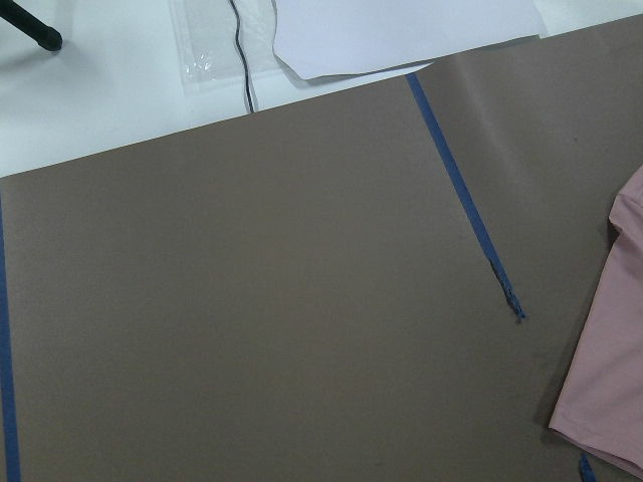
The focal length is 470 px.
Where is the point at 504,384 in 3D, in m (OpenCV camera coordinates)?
(0.142, 0.109, 0.362)

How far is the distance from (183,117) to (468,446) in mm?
463

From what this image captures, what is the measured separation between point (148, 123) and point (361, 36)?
288mm

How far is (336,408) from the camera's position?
14.08 inches

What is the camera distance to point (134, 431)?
35.3 centimetres

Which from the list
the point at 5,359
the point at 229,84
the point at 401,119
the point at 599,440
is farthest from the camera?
the point at 229,84

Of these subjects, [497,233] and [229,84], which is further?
[229,84]

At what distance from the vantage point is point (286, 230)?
0.41 meters

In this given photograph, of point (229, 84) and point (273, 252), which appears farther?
point (229, 84)

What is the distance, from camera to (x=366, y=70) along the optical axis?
581mm

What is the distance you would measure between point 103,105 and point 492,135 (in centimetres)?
45.0

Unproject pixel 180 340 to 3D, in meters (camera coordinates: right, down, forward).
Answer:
(-0.114, 0.078, 0.376)

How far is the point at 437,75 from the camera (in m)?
0.46

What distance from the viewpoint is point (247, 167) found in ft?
1.40

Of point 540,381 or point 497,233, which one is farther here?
point 497,233

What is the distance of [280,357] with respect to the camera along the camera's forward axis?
1.215ft

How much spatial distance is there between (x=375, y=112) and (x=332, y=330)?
8.30 inches

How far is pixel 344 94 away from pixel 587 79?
0.784ft

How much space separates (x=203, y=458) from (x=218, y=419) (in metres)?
0.03

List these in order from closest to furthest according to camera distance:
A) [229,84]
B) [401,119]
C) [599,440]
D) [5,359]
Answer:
1. [599,440]
2. [5,359]
3. [401,119]
4. [229,84]

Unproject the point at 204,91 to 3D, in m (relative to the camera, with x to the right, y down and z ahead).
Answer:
(-0.144, -0.187, 0.575)

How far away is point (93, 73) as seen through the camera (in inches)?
23.00

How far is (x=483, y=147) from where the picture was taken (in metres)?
0.43
